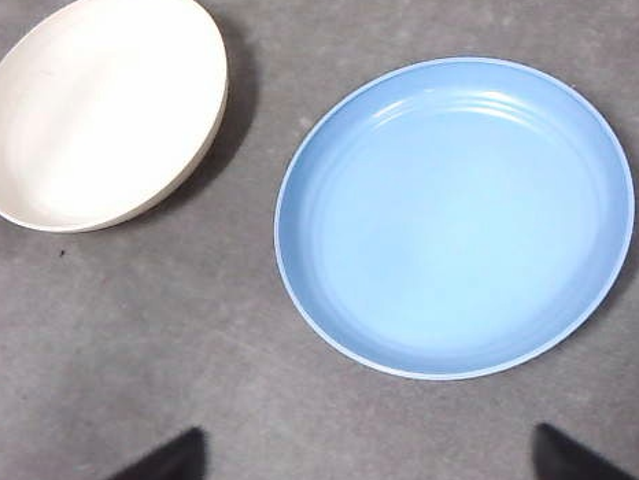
will need to grip the glossy blue plate, how wide is it
Use centimeters.
The glossy blue plate: about 20 cm.

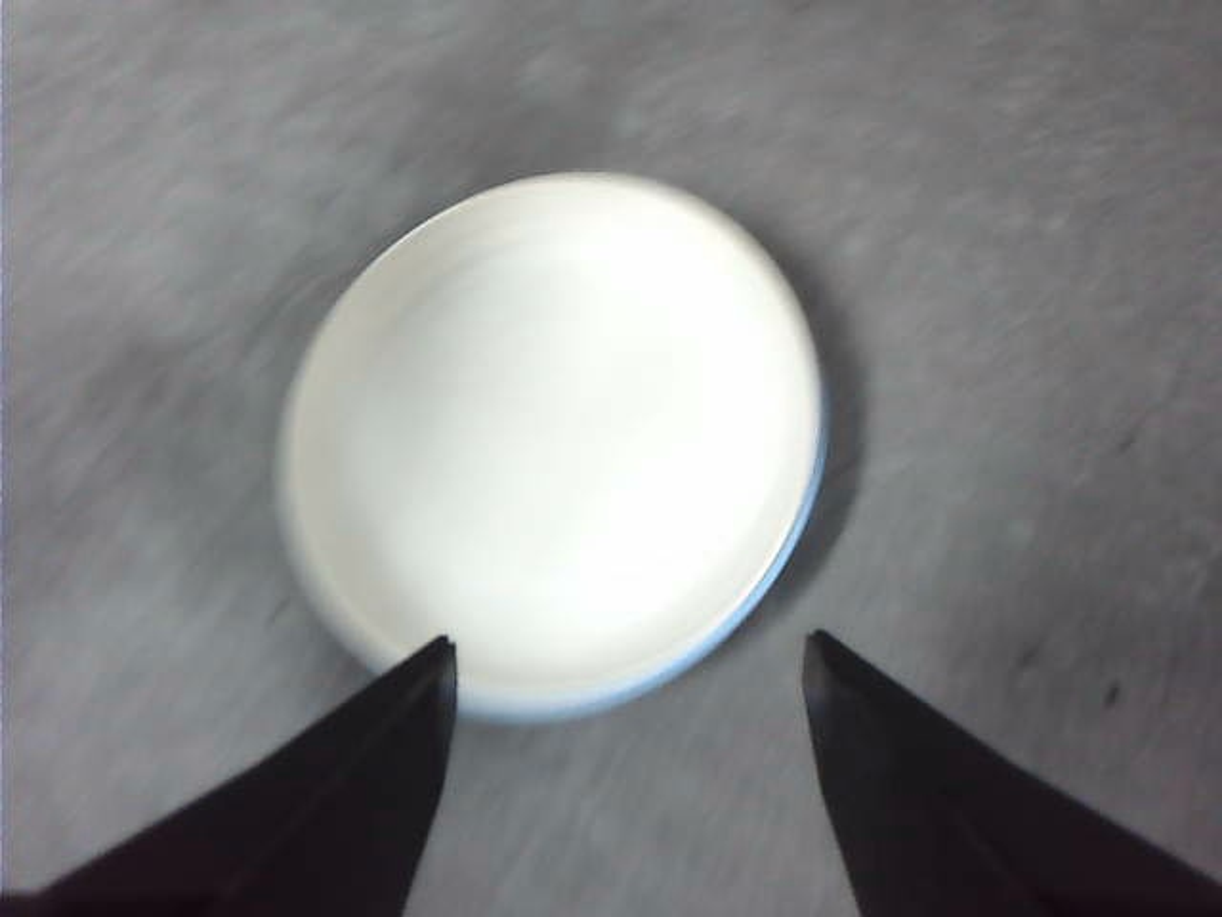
will need to grip the white plate at (556,440), how wide is it
Use centimeters.
The white plate at (556,440): about 22 cm.

